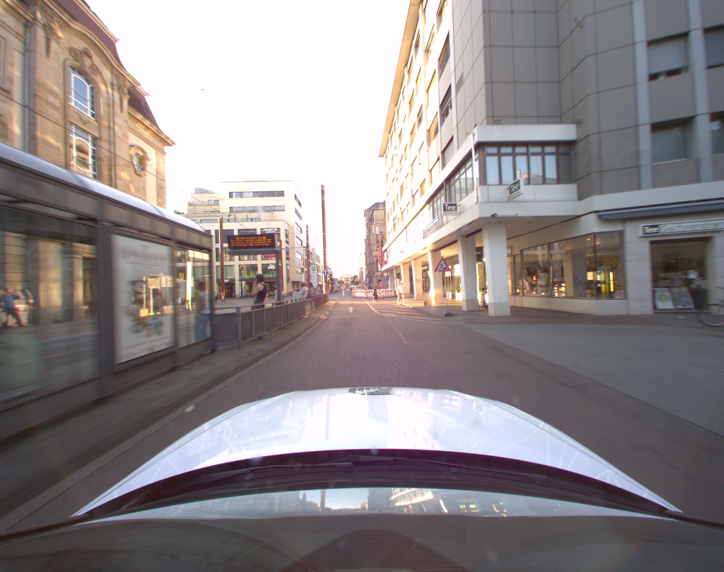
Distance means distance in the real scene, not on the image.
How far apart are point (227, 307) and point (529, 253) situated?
16.1m

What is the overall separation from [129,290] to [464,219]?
12.2 meters

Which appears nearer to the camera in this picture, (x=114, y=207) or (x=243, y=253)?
(x=114, y=207)

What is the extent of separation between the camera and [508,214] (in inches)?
441

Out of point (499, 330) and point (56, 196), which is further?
point (499, 330)

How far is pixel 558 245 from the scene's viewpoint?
540 inches

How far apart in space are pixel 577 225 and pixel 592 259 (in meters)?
8.83

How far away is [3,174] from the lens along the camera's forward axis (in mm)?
2450

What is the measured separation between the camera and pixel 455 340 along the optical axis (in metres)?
7.51

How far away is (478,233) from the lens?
14.9 meters

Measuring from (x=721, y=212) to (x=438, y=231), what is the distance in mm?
10655

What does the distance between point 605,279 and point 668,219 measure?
842 cm

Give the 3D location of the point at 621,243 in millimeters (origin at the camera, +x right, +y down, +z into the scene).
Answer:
(10020, -1604, 10685)

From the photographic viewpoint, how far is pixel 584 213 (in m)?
11.2

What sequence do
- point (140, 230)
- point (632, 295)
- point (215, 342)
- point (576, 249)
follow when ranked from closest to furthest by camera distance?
point (140, 230) < point (215, 342) < point (632, 295) < point (576, 249)

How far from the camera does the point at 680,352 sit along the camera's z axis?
537cm

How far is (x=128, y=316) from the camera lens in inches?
146

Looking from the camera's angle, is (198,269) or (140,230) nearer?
(140,230)

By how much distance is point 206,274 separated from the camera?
5.85 m

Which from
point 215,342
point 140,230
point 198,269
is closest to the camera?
point 140,230

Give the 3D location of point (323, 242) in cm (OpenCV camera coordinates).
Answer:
(-478, -464, 2996)

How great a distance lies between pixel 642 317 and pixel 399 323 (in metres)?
8.74

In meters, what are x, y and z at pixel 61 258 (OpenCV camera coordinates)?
(-18.02, -1.53, 15.96)
